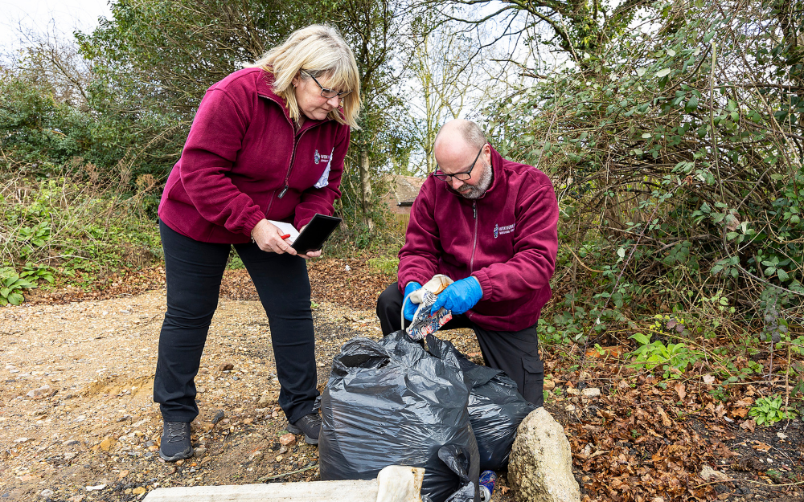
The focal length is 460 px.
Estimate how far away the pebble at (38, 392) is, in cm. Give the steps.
Endpoints: (26, 396), (50, 386)
Actual size ≈ 15.0 cm
Size in pixels = √((50 - 26)² + (396 - 386)²) = 26 px
Distance from the camera = focal length · actual size / size in pixels = 460 · 15.0 / 26 = 265.4 cm
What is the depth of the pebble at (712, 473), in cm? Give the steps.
Endpoints: (702, 467), (727, 479)
Actual size ≈ 10.9 cm
Size in pixels = √((727 - 702)² + (479 - 467)²) = 28 px
Distance from the camera = focal length · actual size / size in pixels = 460 · 10.9 / 28 = 179.1 cm
